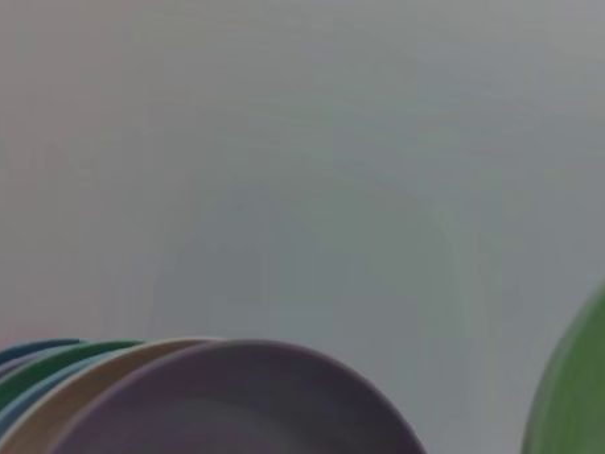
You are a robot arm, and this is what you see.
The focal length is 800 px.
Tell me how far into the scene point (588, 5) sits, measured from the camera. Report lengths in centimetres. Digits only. 62.5
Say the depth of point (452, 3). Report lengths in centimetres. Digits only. 59.2
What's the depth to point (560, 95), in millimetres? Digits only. 605
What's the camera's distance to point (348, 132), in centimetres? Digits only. 55.5
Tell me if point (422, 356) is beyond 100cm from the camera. no
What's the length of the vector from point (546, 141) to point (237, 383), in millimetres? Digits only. 384
